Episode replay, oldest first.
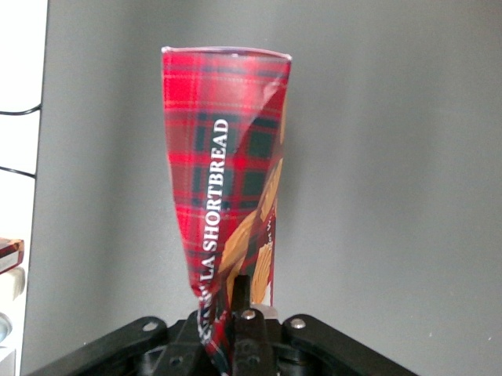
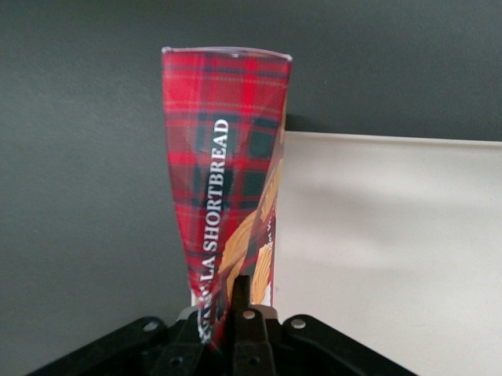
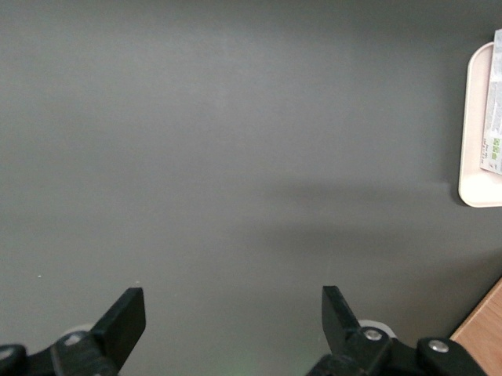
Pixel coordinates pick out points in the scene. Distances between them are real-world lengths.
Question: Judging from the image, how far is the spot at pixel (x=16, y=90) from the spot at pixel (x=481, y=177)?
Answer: Best guess: 82.5 cm.

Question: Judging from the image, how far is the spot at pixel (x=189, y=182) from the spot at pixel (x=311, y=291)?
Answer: Roughly 31.3 cm in a straight line.

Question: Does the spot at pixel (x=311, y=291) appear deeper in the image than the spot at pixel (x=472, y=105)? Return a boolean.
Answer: True

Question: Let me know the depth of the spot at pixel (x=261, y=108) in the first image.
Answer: About 9.2 cm.

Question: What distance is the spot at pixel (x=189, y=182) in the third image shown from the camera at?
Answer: Roughly 55.6 cm from the viewpoint.

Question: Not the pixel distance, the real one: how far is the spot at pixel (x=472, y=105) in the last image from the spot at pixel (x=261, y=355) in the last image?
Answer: Just about 61.1 cm.

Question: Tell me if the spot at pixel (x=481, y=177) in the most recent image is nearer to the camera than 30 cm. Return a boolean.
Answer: False

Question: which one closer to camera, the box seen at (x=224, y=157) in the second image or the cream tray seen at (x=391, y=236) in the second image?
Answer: It's the box.

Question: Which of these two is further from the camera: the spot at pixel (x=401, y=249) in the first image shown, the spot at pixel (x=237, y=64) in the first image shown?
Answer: Probably the spot at pixel (x=401, y=249) in the first image shown.

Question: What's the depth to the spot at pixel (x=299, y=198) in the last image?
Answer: Roughly 55.0 cm from the viewpoint.

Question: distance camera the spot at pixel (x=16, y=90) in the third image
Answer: I'd say 53.5 cm.

